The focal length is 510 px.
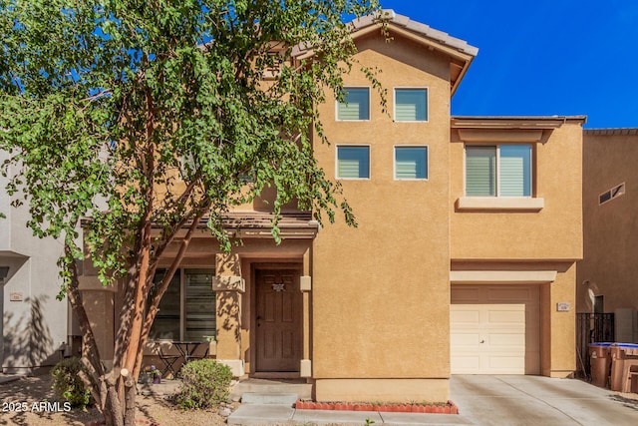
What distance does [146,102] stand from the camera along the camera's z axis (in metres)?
7.29

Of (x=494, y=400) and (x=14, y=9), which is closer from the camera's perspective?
(x=14, y=9)

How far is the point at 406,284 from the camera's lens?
393 inches

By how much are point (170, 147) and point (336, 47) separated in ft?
10.5

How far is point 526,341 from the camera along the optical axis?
40.5 feet

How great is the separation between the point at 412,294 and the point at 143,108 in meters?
5.99

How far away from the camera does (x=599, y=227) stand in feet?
52.4

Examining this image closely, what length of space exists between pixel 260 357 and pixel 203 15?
7.53 meters

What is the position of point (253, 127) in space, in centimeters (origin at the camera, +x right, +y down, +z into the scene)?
(-90, -119, 700)

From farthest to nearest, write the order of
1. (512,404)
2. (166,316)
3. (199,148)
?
(166,316) > (512,404) > (199,148)

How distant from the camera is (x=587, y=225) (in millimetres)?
16578

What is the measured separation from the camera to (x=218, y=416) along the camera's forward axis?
8734mm

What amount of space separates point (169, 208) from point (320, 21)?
3751mm

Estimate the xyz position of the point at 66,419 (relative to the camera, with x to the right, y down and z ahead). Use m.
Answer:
(-4.13, 3.38, 8.28)

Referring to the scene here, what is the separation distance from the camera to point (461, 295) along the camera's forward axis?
12484 mm

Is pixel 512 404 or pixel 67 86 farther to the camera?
pixel 512 404

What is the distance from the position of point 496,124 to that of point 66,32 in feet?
29.6

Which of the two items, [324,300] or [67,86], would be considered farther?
[324,300]

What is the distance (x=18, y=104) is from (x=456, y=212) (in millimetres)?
9024

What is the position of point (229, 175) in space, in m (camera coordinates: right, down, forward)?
(-1.17, -0.50, 6.62)

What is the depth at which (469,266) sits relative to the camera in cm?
1209

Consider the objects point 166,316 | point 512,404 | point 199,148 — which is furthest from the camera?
point 166,316

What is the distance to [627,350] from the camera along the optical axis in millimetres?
10828
